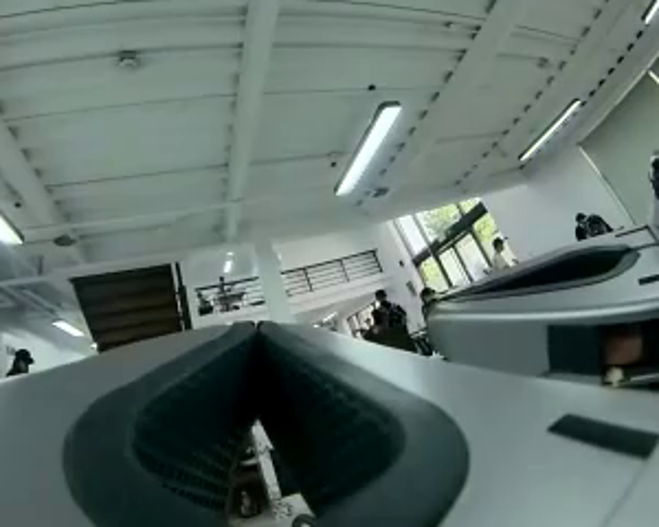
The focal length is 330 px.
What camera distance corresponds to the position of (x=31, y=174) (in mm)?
1822

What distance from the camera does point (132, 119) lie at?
1.836 metres

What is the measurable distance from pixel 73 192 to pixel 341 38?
254.6 centimetres

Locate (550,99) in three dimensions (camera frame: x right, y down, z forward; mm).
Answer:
(3150, -1981, 3972)

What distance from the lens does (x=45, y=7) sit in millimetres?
890

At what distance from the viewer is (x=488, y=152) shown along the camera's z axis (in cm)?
477.7

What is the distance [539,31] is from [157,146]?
3691 mm

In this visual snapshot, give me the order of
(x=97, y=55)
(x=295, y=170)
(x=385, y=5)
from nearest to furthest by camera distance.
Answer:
1. (x=97, y=55)
2. (x=385, y=5)
3. (x=295, y=170)

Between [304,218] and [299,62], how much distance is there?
249.8 cm

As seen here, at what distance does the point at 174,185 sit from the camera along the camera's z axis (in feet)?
9.036

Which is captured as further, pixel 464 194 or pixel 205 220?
pixel 464 194

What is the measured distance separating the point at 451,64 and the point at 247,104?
1.891m

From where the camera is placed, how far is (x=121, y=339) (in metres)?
4.107

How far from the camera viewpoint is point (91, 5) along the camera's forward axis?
1004 millimetres

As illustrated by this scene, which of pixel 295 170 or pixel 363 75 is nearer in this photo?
pixel 363 75

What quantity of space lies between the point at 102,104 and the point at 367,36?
187.3cm

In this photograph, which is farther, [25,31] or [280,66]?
[280,66]

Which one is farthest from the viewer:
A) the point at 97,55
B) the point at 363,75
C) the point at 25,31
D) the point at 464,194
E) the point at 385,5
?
the point at 464,194

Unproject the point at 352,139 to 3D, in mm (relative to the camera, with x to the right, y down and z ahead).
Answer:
(256, -1179, 3109)

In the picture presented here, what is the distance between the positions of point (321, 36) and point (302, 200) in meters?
2.273

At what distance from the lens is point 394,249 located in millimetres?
6239

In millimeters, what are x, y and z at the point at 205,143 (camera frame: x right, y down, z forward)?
(-970, -920, 2377)

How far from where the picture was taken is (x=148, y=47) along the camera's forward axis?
4.522 feet
